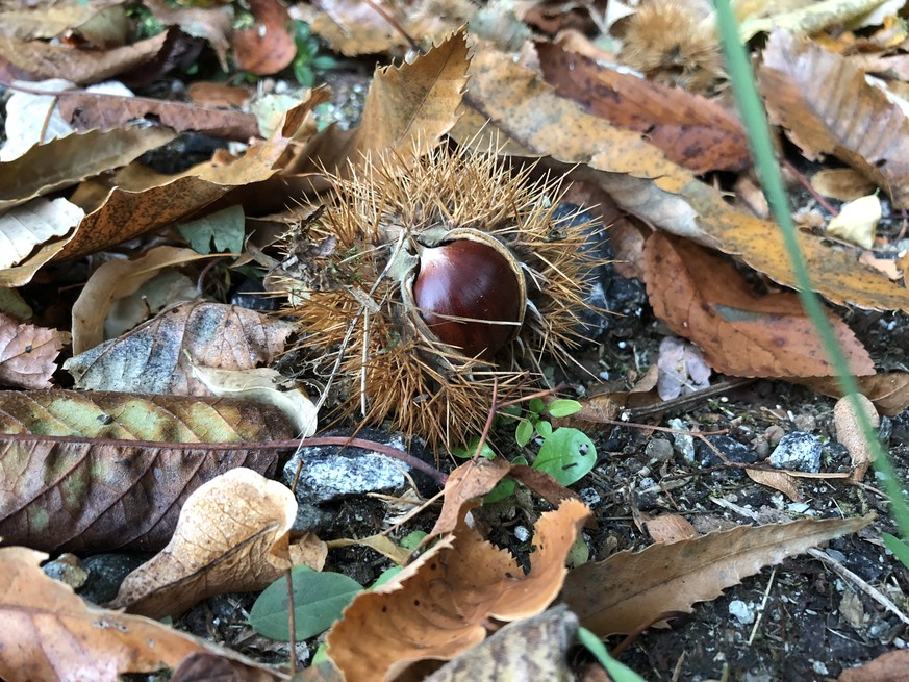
Estimate the true distance between the small green plant at pixel (553, 446) and the spiny husk at pixel (377, 300). 4.9 centimetres.
What distance is the shiny brown chestnut at pixel (470, 293) from the camera at? 24.2 centimetres.
Distance, the dry brown leaf at pixel (685, 571) to pixel (576, 149)? 12.4 centimetres.
Where along the depth axis is pixel (16, 92), counting from the camera? 32.0 centimetres.
Is the dry brown leaf at pixel (685, 571) at less than 9 centimetres from the camera? Write 1 for yes and 0 for no. 0
Quick check: how far is the green leaf at pixel (306, 604) from the shiny brown chestnut at pixel (470, 293)? 7.2 centimetres.
What is the distance between pixel (16, 92) and the small stone at pixel (347, 470), measured point to point? 16.0 centimetres.
Tell me the distance from the viewpoint to the small stone at pixel (347, 470). 23.9 centimetres.
